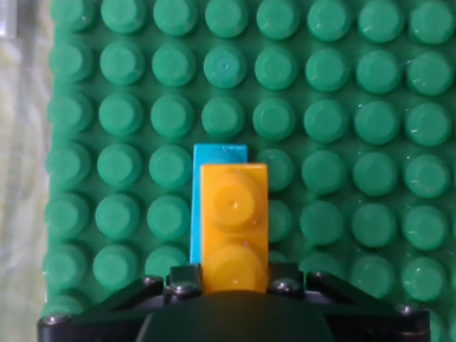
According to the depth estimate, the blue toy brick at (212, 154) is 31 cm from the camera.
